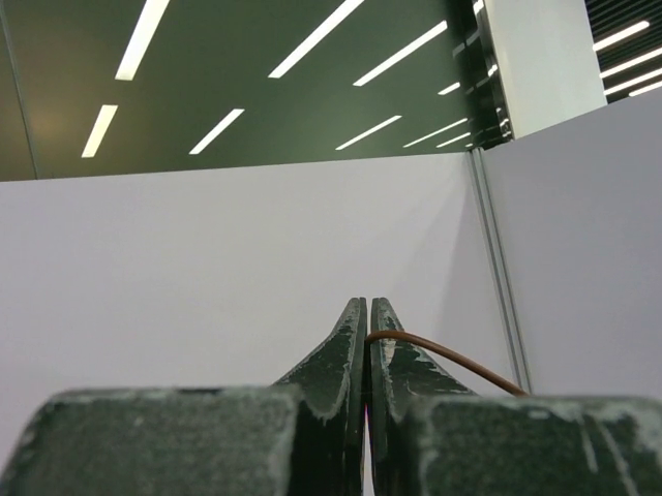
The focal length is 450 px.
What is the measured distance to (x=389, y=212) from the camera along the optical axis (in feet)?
2.854

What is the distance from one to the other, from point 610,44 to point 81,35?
8.931 feet

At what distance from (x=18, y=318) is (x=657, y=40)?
3.150 m

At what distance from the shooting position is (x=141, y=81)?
0.865 metres

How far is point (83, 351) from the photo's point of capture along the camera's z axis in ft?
1.963

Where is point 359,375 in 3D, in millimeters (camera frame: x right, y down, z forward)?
(5, 24, 83)

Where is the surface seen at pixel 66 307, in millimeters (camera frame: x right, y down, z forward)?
(-333, 76, 599)

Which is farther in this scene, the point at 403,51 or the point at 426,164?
the point at 403,51

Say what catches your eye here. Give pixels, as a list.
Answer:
- brown strand [449,354]

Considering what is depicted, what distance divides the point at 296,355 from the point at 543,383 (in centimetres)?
60.4

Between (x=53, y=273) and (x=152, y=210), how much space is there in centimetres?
14.6

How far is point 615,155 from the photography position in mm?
767

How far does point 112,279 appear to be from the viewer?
628mm

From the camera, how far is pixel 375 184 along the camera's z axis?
864 mm

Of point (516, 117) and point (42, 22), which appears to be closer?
point (42, 22)

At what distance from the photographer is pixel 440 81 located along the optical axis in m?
1.252

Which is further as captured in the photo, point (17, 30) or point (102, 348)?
point (17, 30)

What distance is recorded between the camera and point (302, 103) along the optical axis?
1029mm
